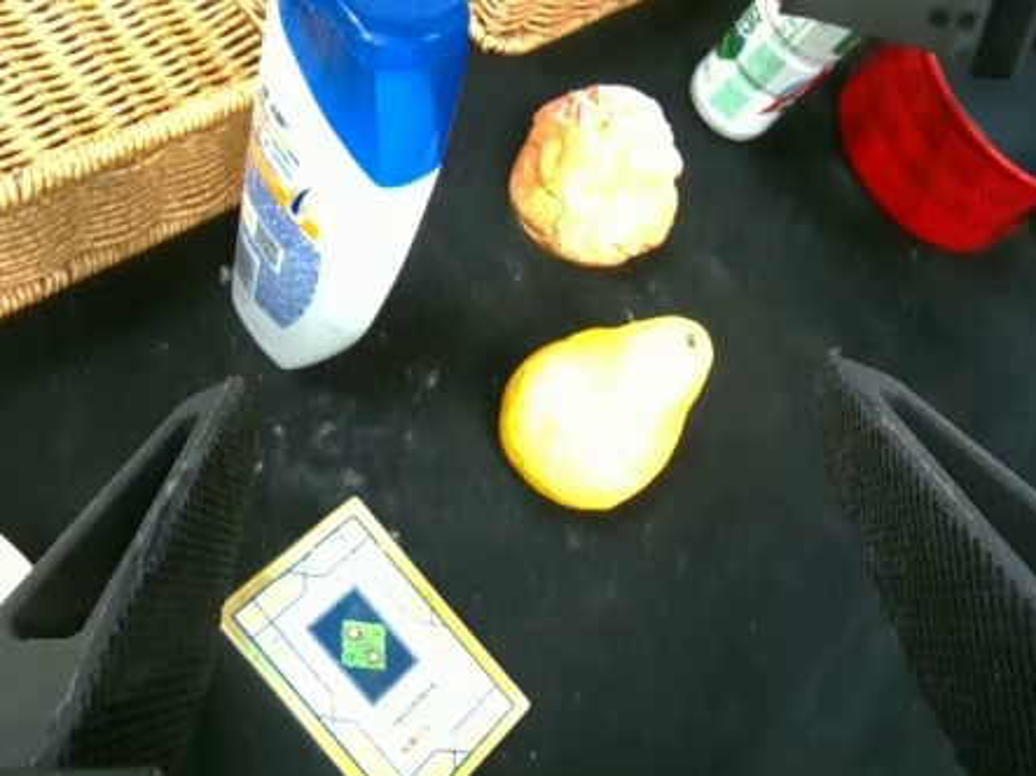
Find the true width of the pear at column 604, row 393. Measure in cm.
6.4
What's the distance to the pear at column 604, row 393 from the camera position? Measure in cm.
27.0
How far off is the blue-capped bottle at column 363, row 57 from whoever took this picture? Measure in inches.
5.9
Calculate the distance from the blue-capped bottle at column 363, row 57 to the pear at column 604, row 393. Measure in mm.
152
